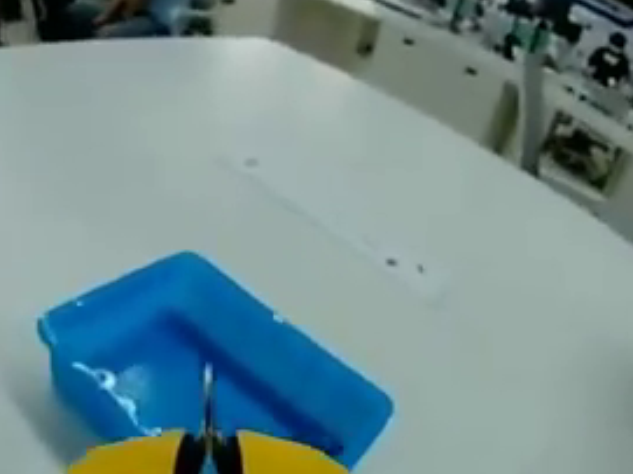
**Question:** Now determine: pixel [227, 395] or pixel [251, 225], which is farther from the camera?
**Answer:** pixel [251, 225]

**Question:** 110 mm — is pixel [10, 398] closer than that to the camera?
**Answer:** Nope

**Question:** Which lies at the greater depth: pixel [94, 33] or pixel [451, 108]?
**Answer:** pixel [451, 108]

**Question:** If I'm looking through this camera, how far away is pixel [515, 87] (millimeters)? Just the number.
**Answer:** 2420

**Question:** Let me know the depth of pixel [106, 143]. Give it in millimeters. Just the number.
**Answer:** 502

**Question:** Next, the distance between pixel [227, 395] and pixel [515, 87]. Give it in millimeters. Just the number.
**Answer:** 2559

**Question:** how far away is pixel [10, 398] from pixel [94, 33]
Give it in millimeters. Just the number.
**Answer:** 2091

